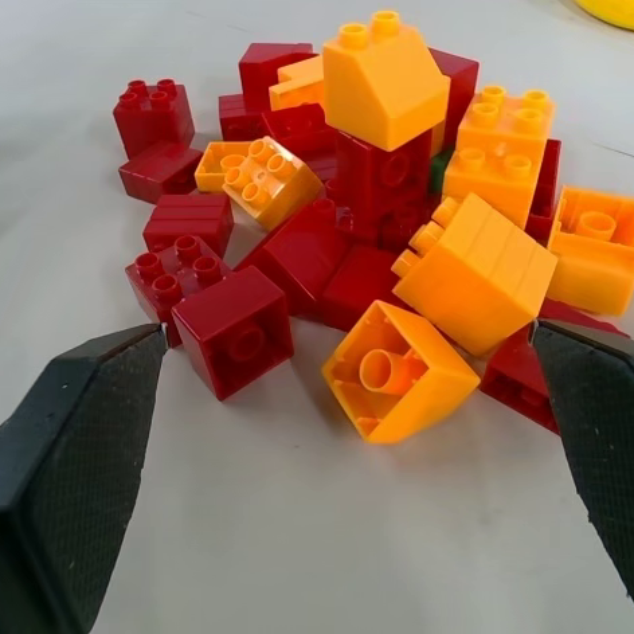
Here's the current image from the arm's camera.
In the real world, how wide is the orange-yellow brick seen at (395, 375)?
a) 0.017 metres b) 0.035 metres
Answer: b)
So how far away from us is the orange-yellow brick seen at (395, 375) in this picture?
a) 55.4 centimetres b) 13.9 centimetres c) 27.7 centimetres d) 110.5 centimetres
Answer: b)
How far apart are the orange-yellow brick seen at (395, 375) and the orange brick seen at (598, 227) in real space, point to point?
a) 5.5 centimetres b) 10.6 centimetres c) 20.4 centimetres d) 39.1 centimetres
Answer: b)
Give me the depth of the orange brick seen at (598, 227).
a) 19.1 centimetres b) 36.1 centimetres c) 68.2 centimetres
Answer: a)
